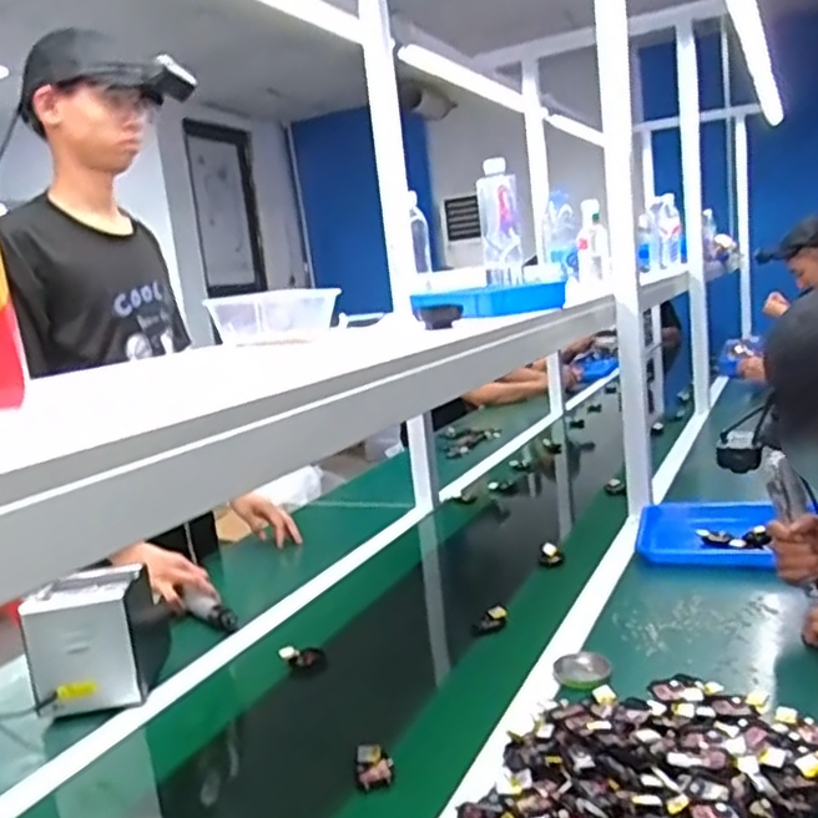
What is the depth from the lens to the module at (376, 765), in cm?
79.4
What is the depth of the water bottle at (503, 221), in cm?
127.5
